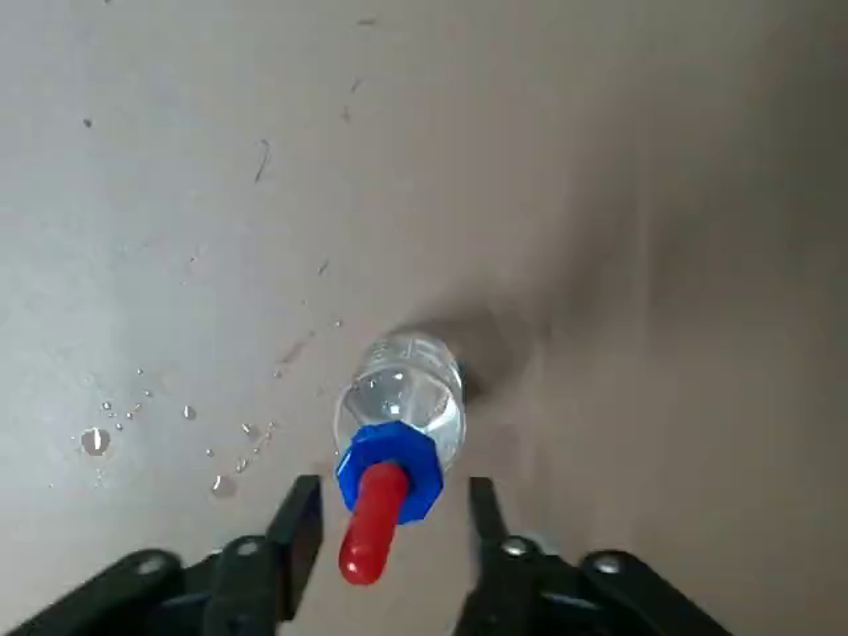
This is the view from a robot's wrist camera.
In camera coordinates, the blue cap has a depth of 17 cm.
